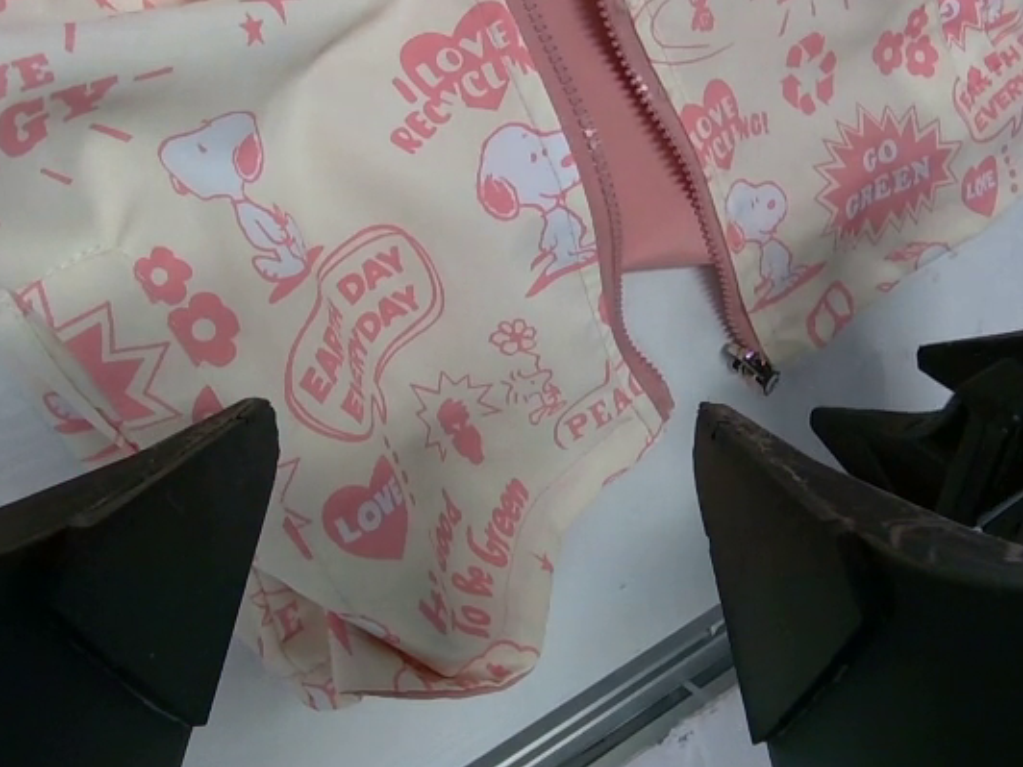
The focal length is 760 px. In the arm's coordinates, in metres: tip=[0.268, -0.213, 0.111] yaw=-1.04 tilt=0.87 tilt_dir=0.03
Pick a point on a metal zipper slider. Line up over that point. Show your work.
Metal zipper slider: at (747, 371)
Where the gripper would land: (357, 355)
Error right in the image ≈ 0.171 m
Error up in the image ≈ -0.024 m
Image right, in the arm's axes = (cos(yaw), sin(yaw)) = (cos(-1.04), sin(-1.04)) = (0.506, -0.862)
Image up, in the arm's axes = (-sin(yaw), cos(yaw)) = (0.862, 0.506)
Move = error right × image right + error up × image up = 0.171 × (0.506, -0.862) + (-0.024) × (0.862, 0.506) = (0.066, -0.160) m
New position = tip + move = (0.268, -0.213) + (0.066, -0.160) = (0.334, -0.373) m
Distance to move = √(0.066² + (-0.160)²) = 0.173 m
Lined up before moving (within 0.02 m)? 0.173 ≥ 0.02, so no
